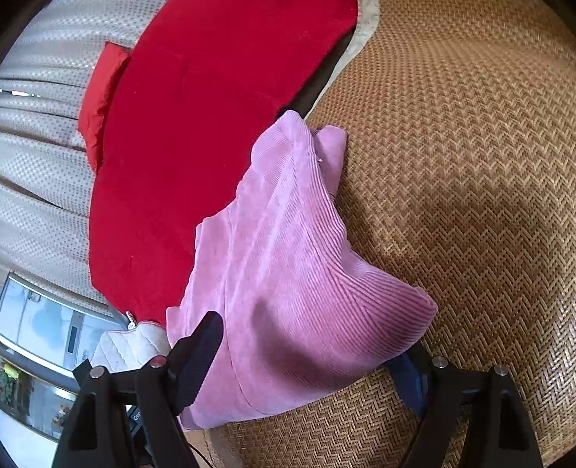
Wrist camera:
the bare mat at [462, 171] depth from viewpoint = 11 centimetres
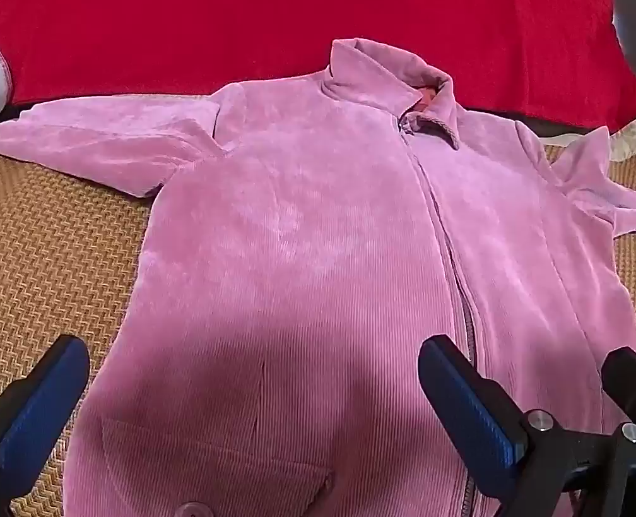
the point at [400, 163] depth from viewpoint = 33 centimetres
